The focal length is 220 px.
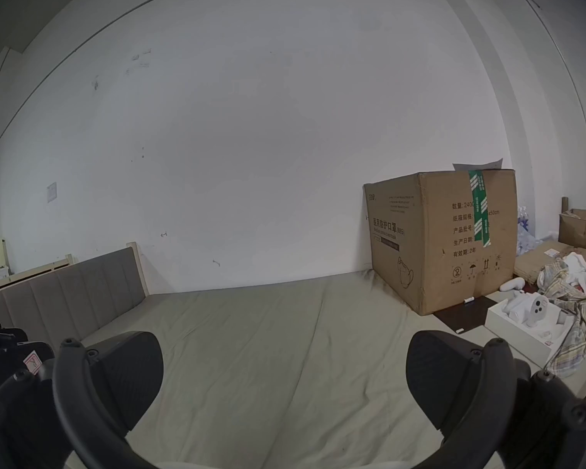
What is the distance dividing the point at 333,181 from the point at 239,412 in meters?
1.14

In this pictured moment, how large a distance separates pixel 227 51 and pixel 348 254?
5.058 feet

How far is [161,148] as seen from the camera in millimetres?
1169

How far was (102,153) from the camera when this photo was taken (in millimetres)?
1142

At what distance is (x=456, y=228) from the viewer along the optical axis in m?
0.62

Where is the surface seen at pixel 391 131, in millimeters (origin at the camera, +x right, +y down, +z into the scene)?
(606, -623, 1158)

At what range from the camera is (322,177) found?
3.958 feet

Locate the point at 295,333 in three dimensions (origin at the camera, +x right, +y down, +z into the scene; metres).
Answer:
(0.012, 0.344, 0.713)

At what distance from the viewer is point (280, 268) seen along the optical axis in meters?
1.28

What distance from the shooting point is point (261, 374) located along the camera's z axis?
520mm

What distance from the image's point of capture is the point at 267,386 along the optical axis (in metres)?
0.47

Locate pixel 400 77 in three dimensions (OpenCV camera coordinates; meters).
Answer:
(0.724, -1.029, 1.096)

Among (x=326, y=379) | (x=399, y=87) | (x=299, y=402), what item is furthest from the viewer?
(x=399, y=87)

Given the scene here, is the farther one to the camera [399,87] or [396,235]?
[399,87]

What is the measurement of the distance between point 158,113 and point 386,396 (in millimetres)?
1777

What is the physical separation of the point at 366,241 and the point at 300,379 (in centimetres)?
93.1

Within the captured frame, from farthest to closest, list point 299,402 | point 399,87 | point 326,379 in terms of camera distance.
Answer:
point 399,87 > point 326,379 > point 299,402

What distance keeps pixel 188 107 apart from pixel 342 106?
95.8 cm

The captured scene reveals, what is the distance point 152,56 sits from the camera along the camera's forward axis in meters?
1.05

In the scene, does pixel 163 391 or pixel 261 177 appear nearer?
pixel 163 391

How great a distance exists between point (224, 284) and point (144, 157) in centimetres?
99.8

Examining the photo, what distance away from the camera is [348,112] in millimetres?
1147

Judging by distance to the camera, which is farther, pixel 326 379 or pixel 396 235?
pixel 396 235
